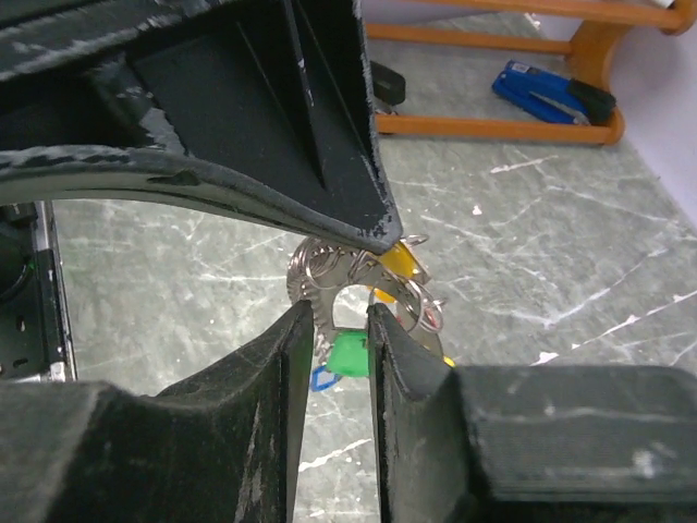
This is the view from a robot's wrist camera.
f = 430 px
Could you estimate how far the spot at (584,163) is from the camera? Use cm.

56.3 cm

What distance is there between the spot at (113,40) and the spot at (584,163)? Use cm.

61.1 cm

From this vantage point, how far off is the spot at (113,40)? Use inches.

2.4 in

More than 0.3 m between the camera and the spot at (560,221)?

yes

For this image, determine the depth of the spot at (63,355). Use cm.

36.8 cm

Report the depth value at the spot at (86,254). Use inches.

16.2 in

